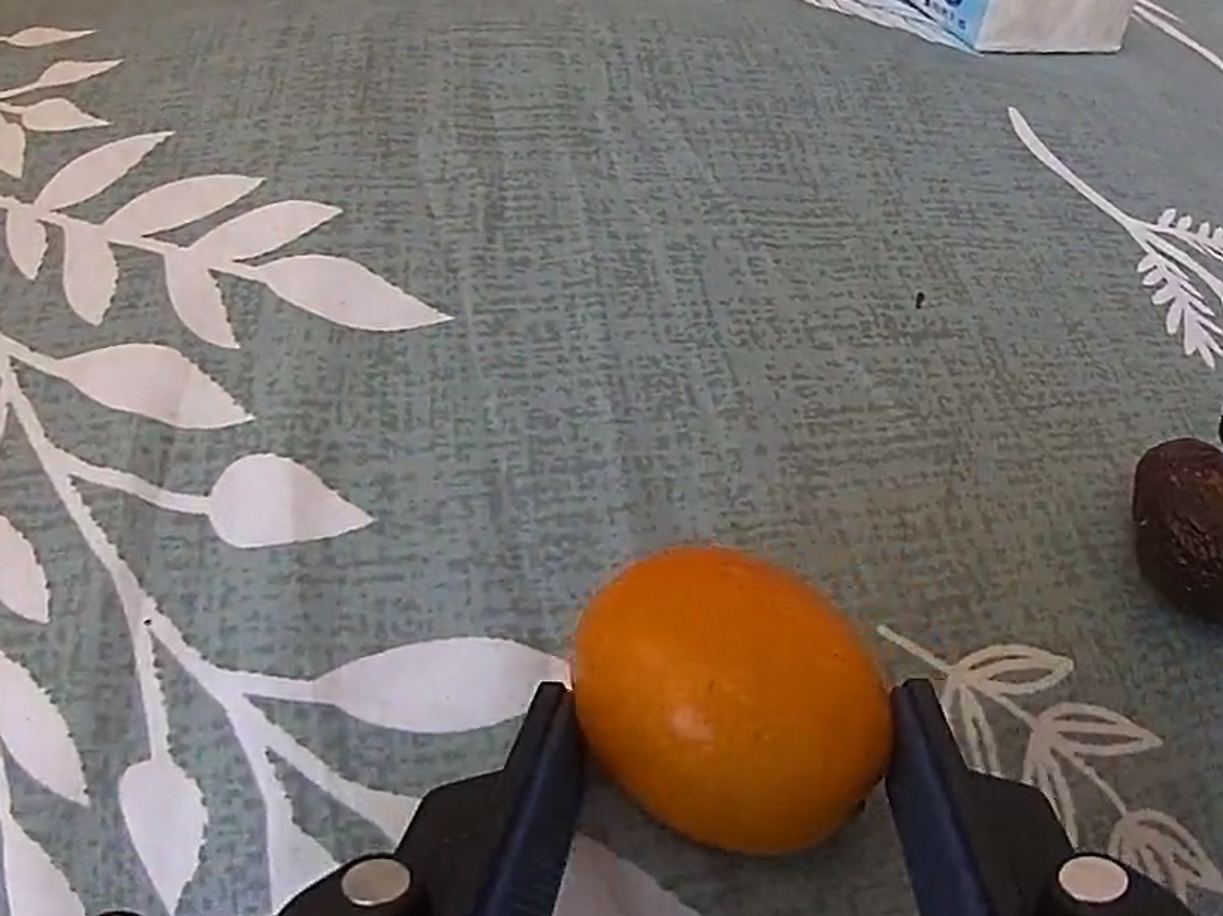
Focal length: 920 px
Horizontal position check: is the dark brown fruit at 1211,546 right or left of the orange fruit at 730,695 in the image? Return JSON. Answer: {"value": "right"}
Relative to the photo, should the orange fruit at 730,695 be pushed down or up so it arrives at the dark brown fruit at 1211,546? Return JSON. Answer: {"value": "up"}
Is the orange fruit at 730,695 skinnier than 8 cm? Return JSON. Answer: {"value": true}
